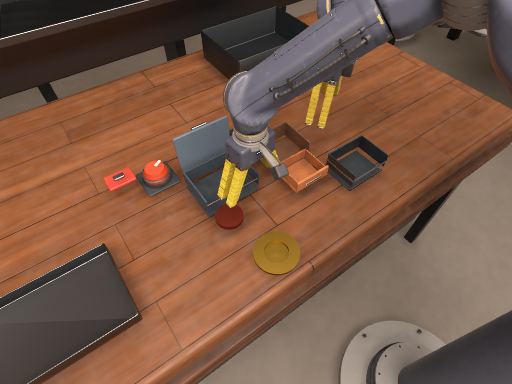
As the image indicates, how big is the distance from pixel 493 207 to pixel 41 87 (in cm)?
242.8

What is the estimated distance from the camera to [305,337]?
4.810 feet

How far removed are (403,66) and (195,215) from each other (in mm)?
1010

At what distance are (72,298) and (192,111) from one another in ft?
2.176

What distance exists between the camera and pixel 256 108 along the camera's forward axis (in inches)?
21.05

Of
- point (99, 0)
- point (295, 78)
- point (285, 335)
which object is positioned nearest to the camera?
point (295, 78)

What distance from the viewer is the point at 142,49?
4.311ft

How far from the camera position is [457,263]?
5.544 feet

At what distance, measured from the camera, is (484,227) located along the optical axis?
182.4cm

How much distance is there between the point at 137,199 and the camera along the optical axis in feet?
2.876

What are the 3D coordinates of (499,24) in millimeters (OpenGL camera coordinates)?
(254, 175, -341)

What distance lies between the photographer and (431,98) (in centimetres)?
115.3

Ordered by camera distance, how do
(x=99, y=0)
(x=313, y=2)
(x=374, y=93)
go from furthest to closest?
(x=313, y=2) > (x=374, y=93) > (x=99, y=0)

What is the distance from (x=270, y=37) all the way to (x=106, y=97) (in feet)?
2.353

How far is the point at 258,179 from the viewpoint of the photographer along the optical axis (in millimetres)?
862

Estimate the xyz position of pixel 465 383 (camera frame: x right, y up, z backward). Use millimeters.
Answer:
(552, -505, -864)

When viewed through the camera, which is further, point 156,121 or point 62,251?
point 156,121

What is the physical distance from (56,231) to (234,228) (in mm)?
443

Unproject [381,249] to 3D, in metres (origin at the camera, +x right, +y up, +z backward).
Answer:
(0.665, -0.305, -1.737)

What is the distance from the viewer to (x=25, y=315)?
2.253 feet

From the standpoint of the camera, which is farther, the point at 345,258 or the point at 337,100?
the point at 337,100

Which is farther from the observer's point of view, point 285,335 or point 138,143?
point 285,335

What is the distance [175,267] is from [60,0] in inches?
34.94
